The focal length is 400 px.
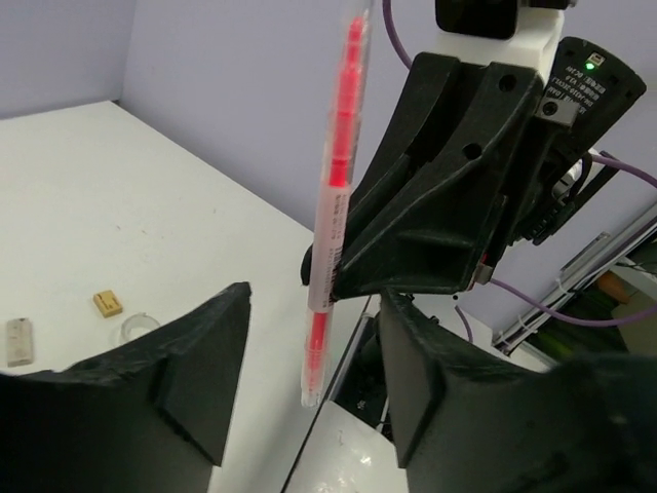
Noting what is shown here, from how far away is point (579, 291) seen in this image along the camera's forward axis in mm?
747

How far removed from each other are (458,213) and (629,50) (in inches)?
23.50

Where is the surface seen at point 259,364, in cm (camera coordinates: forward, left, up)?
(55.4, 9.5, -15.7)

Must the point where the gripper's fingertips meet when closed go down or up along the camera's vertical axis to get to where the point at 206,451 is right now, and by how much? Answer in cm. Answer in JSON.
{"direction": "down", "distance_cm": 3.5}

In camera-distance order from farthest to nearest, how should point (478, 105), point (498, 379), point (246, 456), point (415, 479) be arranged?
1. point (246, 456)
2. point (478, 105)
3. point (415, 479)
4. point (498, 379)

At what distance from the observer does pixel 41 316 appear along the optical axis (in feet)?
1.529

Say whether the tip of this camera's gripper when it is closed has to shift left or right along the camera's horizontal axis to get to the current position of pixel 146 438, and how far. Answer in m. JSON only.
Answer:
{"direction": "left", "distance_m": 0.025}

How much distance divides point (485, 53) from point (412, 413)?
0.573ft

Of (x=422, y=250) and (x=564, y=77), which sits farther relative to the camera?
(x=564, y=77)

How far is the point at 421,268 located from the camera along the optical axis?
179mm

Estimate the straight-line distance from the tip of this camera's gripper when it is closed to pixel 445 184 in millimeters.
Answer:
68

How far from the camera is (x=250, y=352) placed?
56.2cm

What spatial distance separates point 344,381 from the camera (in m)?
0.589

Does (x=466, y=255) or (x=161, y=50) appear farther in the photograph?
(x=161, y=50)

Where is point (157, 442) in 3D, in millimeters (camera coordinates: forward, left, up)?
(73, 31, -35)

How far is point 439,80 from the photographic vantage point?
7.11 inches

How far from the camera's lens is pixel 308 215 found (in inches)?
34.67

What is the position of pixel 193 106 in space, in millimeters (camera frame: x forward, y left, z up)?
(853, 287, 306)

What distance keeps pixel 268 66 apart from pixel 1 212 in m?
0.496

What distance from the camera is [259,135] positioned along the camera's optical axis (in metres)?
0.833

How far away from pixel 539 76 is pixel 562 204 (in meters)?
0.154

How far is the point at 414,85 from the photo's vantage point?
0.187m

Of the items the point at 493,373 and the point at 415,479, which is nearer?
the point at 493,373

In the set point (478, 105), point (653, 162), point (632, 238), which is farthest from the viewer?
point (632, 238)

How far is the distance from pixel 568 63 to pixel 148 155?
74.6 cm

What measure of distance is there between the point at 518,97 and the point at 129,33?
899mm

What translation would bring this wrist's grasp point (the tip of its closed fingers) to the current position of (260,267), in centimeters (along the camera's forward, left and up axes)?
(54.7, 11.2, -1.3)
